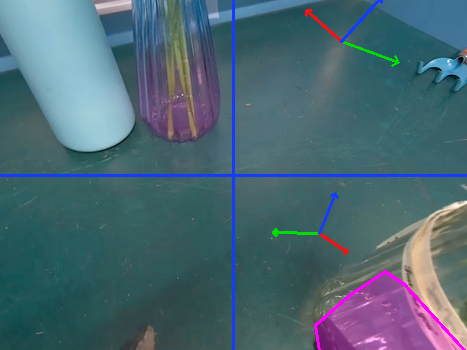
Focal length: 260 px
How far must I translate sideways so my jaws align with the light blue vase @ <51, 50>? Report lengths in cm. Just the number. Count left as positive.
15.9
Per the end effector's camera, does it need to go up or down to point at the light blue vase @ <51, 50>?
up
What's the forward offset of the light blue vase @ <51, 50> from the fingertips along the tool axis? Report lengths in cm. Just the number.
18.2
